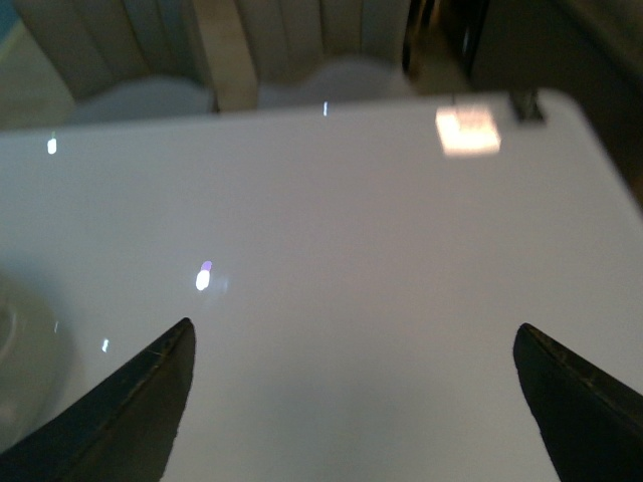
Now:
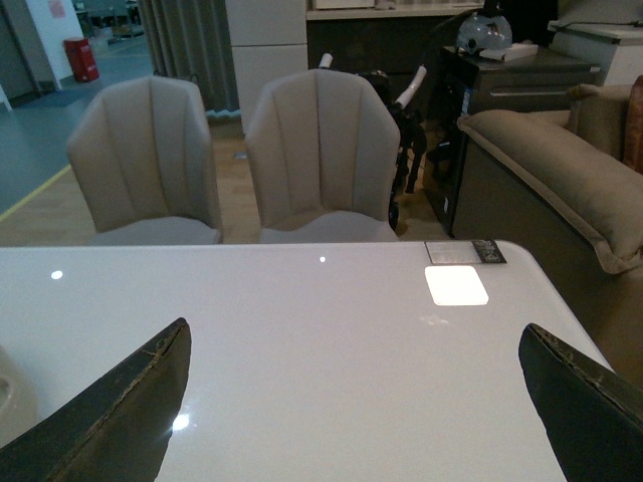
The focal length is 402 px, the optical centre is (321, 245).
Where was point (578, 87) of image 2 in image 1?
out of view
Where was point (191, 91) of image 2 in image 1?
out of view
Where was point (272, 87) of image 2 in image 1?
out of view
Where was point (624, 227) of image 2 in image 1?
out of view
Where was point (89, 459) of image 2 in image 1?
on the gripper
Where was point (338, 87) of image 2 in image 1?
out of view
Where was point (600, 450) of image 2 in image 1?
on the gripper
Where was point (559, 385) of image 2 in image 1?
on the gripper
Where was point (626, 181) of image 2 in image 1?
out of view
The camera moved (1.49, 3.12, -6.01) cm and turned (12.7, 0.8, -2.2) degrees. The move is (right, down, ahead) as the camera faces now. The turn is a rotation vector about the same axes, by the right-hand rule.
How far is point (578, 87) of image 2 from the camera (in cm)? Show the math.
Same point in image 1: out of view, so can't triangulate
Estimated depth ~ 144.6 cm
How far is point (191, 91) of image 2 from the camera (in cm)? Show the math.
Same point in image 1: out of view, so can't triangulate
Estimated depth ~ 110.2 cm
